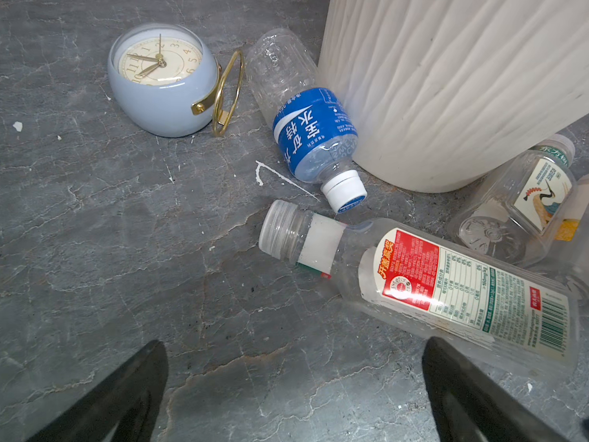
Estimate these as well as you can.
Figure out the distance from the fingertips to the white cap near x=345, y=192.
1: 0.187m
2: 0.129m
=> 2
I need to point straight at the clock. How much left/right, how much up/down?
1: right 0.099m and down 0.078m
2: left 0.099m and down 0.078m
3: right 0.099m and up 0.078m
4: left 0.099m and up 0.078m
=> 4
Along the gripper's pointing direction, how far is the fingertip plane from the clock?
1: 0.167m
2: 0.339m
=> 1
Along the gripper's pointing direction, how far is the fingertip plane from the blue-labelled bottle near x=313, y=128?
1: 0.141m
2: 0.228m
=> 1
How far must the arm move sideways so the gripper is aligned with the blue-labelled bottle near x=313, y=128 in meters?
=> Right 0.015m.
What vertical jog, in the tool frame, puts the fingertips in line with the blue-labelled bottle near x=313, y=128?
1: down 0.048m
2: up 0.048m
=> 2
